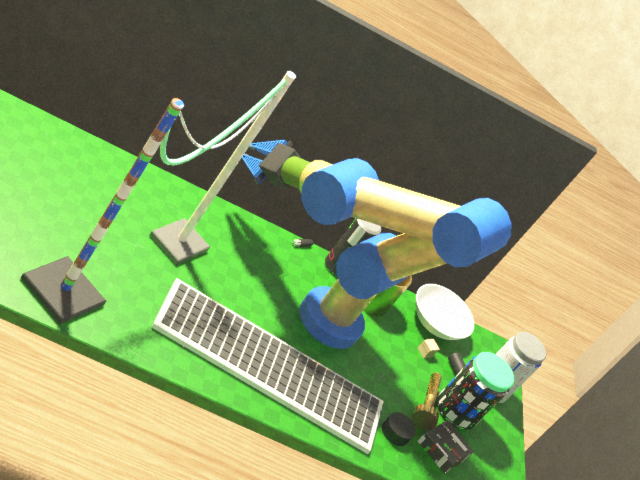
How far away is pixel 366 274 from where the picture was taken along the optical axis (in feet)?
7.91

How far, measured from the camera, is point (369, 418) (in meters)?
2.42

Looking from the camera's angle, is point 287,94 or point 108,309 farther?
point 287,94

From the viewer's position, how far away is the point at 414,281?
321.1 centimetres

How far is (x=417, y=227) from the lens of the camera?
231.2cm

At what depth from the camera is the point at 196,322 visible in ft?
7.74

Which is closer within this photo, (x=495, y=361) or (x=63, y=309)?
(x=63, y=309)

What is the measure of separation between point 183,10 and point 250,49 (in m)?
0.16

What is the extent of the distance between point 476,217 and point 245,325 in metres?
0.46

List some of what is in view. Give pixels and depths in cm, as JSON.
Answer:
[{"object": "cap", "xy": [398, 429], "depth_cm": 242.4}, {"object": "cube", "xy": [428, 348], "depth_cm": 262.4}]

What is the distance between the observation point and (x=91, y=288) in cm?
228.5

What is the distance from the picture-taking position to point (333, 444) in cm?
235.1

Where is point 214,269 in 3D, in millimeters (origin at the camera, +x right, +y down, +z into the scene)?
(-192, 54, 2498)

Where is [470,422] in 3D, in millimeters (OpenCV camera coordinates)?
(278, 337, 2532)

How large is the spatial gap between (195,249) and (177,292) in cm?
12.9

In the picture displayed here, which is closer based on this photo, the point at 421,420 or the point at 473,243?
the point at 473,243

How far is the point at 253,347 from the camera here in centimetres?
238.6

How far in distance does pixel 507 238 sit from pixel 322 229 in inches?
33.96
